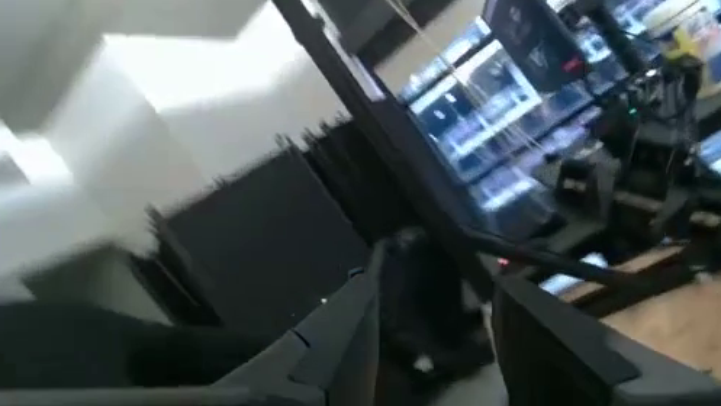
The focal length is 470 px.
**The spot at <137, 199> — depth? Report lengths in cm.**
252.2 centimeters

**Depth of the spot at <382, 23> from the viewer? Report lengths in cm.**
294.2 centimeters

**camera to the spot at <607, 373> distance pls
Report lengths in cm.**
5.8 centimeters

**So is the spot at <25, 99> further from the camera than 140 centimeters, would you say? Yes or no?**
Yes

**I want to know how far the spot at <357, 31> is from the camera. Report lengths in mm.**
3004 millimeters

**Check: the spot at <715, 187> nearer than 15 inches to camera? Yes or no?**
No

